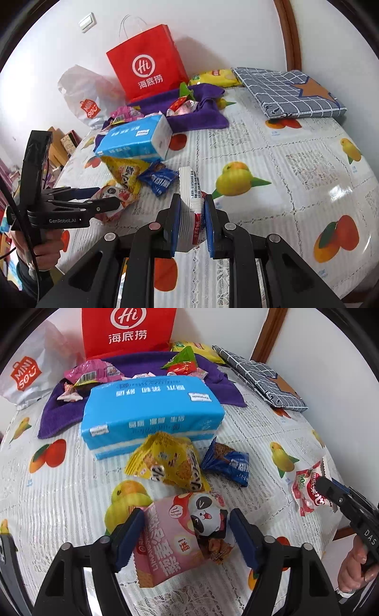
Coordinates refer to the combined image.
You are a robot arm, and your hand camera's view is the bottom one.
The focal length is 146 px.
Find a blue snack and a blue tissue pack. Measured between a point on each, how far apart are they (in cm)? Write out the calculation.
Blue snack: pixel (229, 462), depth ≈ 16.3 cm
Blue tissue pack: pixel (151, 412), depth ≈ 12.6 cm
Difference across the image ≈ 9.4 cm
Depth difference = 16.3 − 12.6 = 3.7 cm
Straight-line distance = √(difference across the image² + depth difference²) = √(9.4² + 3.7²) = 10.1 cm
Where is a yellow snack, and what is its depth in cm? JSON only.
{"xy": [170, 462], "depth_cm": 11.9}
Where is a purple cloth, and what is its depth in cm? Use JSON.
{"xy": [141, 364], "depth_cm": 27.9}
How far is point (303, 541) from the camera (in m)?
0.15
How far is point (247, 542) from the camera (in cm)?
7.3
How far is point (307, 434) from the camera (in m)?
0.28
